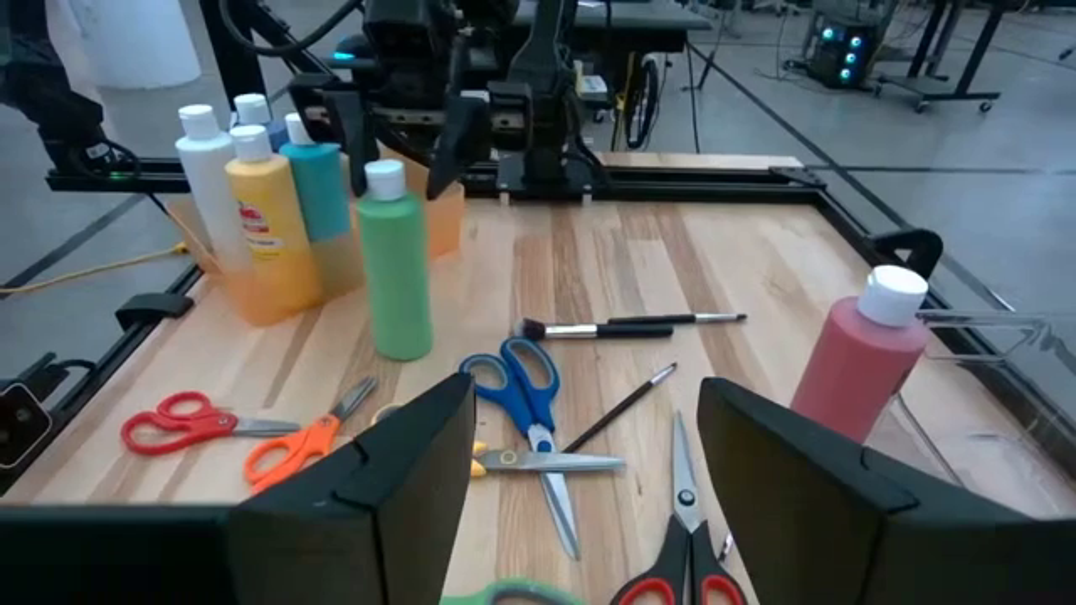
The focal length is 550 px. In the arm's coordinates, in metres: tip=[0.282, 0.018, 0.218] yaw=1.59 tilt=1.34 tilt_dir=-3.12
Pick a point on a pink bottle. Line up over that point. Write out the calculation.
Pink bottle: pixel (871, 341)
Where the gripper would land: below the picture
Gap right in the picture ≈ 0.166 m
Gap up in the picture ≈ 0.147 m
Picture right, in the arm's axes = (cos(yaw), sin(yaw)) = (cos(1.59), sin(1.59)) = (-0.019, 1.000)
Picture up, in the arm's axes = (-sin(yaw), cos(yaw)) = (-1.000, -0.019)
Move = gap right * picture right + gap up * picture up = 0.166 * (-0.019, 1.000) + 0.147 * (-1.000, -0.019) = (-0.150, 0.163) m
Target = tip + move = (0.282, 0.018) + (-0.150, 0.163) = (0.132, 0.181) m
Distance to move = sqrt((-0.150)^2 + 0.163^2) = 0.222 m
Lined up before the move (within 0.02 m)? 0.222 >= 0.02, so no
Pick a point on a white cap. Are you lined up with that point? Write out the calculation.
White cap: pixel (895, 293)
Where the gripper would land: below the picture
Gap right in the picture ≈ 0.173 m
Gap up in the picture ≈ 0.155 m
Picture right, in the arm's axes = (cos(yaw), sin(yaw)) = (cos(1.59), sin(1.59)) = (-0.019, 1.000)
Picture up, in the arm's axes = (-sin(yaw), cos(yaw)) = (-1.000, -0.019)
Move = gap right * picture right + gap up * picture up = 0.173 * (-0.019, 1.000) + 0.155 * (-1.000, -0.019) = (-0.158, 0.170) m
Target = tip + move = (0.282, 0.018) + (-0.158, 0.170) = (0.124, 0.188) m
Distance to move = sqrt((-0.158)^2 + 0.170^2) = 0.232 m
Lined up (within 0.02 m)? 0.232 >= 0.02, so no
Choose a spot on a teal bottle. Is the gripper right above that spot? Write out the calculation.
Teal bottle: pixel (311, 157)
Where the gripper would land: below the picture
Gap right in the picture ≈ -0.207 m
Gap up in the picture ≈ 0.381 m
Picture right, in the arm's axes = (cos(yaw), sin(yaw)) = (cos(1.59), sin(1.59)) = (-0.019, 1.000)
Picture up, in the arm's axes = (-sin(yaw), cos(yaw)) = (-1.000, -0.019)
Move = gap right * picture right + gap up * picture up = -0.207 * (-0.019, 1.000) + 0.381 * (-1.000, -0.019) = (-0.377, -0.214) m
Target = tip + move = (0.282, 0.018) + (-0.377, -0.214) = (-0.095, -0.196) m
Distance to move = sqrt((-0.377)^2 + (-0.214)^2) = 0.434 m
Lined up (within 0.02 m)? 0.434 >= 0.02, so no
